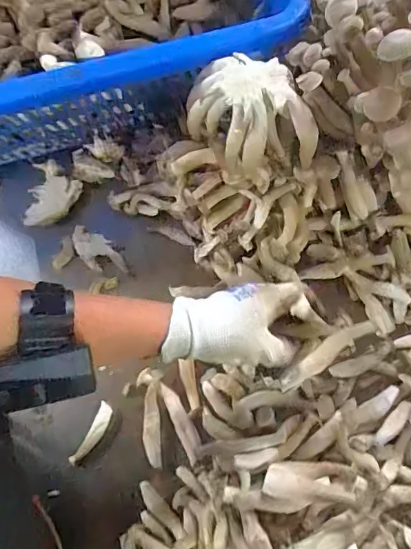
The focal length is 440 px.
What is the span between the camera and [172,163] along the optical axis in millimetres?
478

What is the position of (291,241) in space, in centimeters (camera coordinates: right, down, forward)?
(9.5, -3.7, 46.8)

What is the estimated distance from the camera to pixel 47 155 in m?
0.627

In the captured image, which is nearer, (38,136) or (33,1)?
(33,1)

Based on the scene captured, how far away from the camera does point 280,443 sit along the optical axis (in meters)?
0.432

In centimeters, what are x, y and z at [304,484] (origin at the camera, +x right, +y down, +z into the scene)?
(9.3, 19.0, 40.6)

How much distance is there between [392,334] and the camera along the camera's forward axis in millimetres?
486

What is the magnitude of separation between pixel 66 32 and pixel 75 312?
0.334m

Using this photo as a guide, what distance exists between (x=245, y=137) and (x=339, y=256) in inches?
6.84

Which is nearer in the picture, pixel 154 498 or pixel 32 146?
pixel 154 498

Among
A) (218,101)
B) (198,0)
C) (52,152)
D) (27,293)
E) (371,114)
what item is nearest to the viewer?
(371,114)

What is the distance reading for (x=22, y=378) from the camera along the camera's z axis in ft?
1.059

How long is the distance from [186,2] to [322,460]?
54.8 centimetres

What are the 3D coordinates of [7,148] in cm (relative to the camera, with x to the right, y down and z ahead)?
(-23.4, -15.6, 58.7)

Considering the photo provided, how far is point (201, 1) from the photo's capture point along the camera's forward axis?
0.545 meters

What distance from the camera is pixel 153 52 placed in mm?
435

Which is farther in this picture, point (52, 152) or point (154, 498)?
point (52, 152)

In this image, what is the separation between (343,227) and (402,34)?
0.256 metres

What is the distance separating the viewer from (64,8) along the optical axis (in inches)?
18.91

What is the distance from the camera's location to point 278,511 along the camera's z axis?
1.376 feet

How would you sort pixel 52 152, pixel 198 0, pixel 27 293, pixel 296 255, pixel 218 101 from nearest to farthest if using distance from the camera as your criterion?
pixel 27 293 → pixel 218 101 → pixel 296 255 → pixel 198 0 → pixel 52 152

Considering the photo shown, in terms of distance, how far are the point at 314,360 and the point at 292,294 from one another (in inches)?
2.47

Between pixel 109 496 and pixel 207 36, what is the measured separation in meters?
0.487
